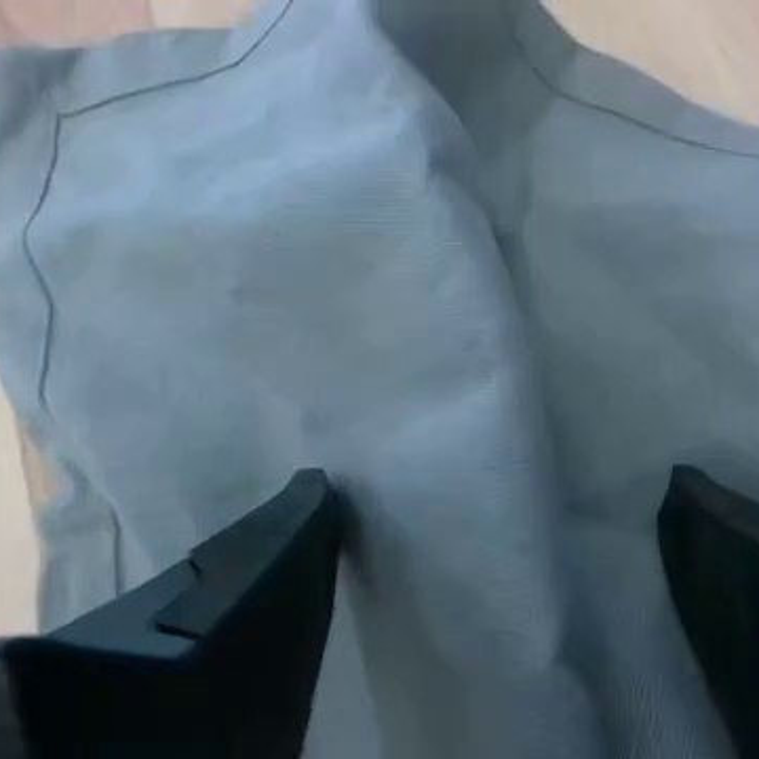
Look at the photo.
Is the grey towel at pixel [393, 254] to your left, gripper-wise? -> Yep.
